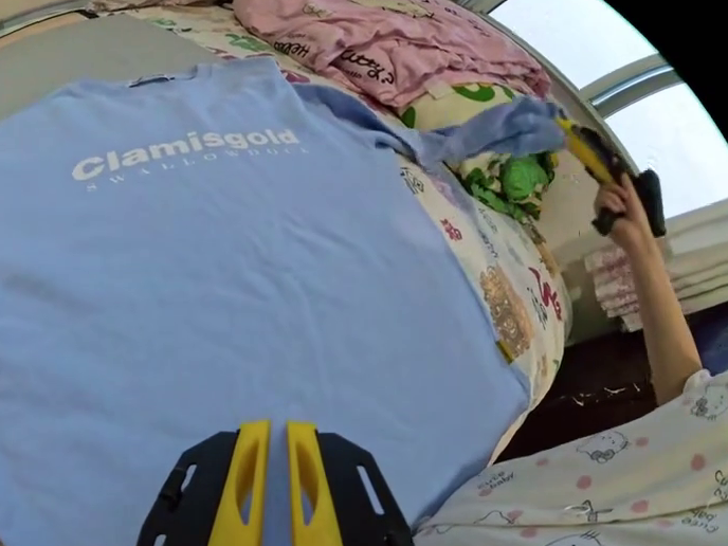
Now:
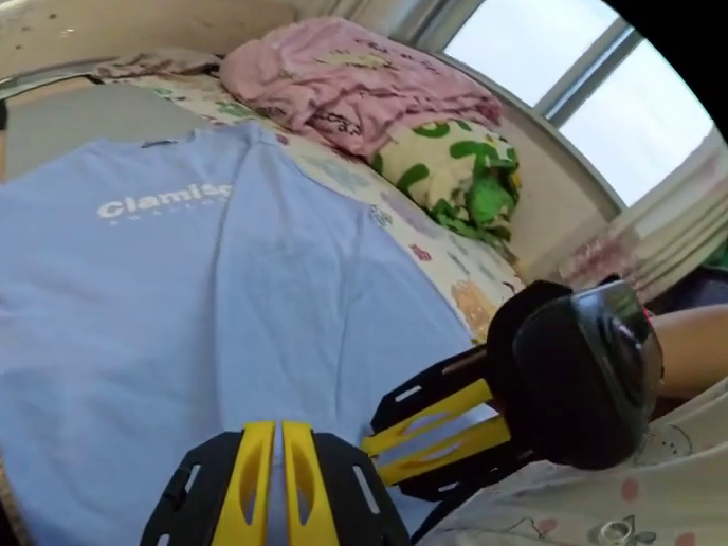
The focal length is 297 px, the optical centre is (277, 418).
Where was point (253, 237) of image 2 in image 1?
[262, 204]
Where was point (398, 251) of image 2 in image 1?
[429, 227]
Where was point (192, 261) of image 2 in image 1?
[184, 237]
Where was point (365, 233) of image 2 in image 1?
[393, 202]
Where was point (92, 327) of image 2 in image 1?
[62, 332]
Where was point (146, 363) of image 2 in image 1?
[127, 380]
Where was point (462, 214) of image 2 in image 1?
[495, 185]
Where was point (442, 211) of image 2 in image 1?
[476, 180]
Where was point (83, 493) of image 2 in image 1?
[69, 534]
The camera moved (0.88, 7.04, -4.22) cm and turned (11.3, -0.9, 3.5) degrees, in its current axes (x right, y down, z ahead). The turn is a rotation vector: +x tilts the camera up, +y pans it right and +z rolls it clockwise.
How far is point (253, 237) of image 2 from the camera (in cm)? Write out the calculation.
Same point in image 1: (262, 204)
Lens distortion: too large to triangulate
Depth ≈ 36.1 cm
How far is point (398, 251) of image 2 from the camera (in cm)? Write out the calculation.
Same point in image 1: (429, 227)
Lens distortion: too large to triangulate
Depth ≈ 50.2 cm
